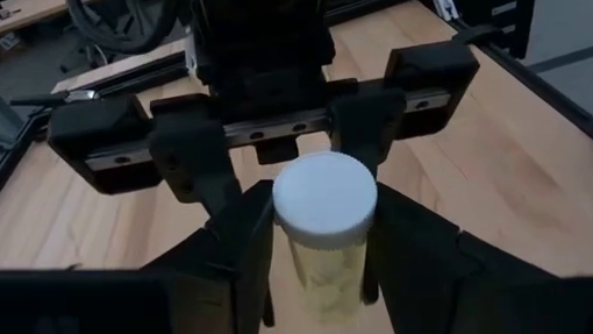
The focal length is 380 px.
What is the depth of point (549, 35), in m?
1.818
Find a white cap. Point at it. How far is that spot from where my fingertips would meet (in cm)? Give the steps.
Where the fingertips would meet: at (326, 204), depth ≈ 11.0 cm
White cap: at (324, 184), depth ≈ 9.6 cm
Ahead = object depth - fingertip depth = 9.6 - 11.0 = -1.4 cm
Right of the fingertips ≈ -0.2 cm
Down from the fingertips ≈ -0.7 cm
Straight-line distance = √(ahead² + right² + down²) = √((-1.4)² + (-0.2)² + (-0.7)²) = 1.6 cm
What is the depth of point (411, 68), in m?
0.166
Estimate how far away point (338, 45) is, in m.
0.612
